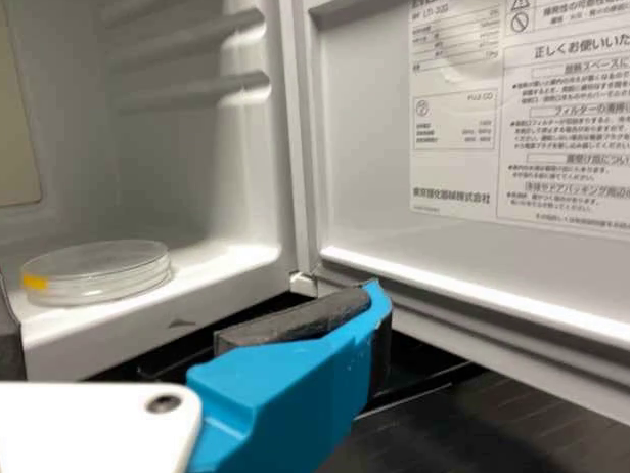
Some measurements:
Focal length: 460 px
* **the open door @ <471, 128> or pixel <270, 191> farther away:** pixel <270, 191>
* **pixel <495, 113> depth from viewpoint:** 23 centimeters
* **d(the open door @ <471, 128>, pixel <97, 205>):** 46 centimeters
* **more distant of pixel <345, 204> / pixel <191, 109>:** pixel <191, 109>
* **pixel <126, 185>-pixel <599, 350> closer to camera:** pixel <599, 350>
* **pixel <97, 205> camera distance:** 55 centimeters
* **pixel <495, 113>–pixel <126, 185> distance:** 46 centimeters
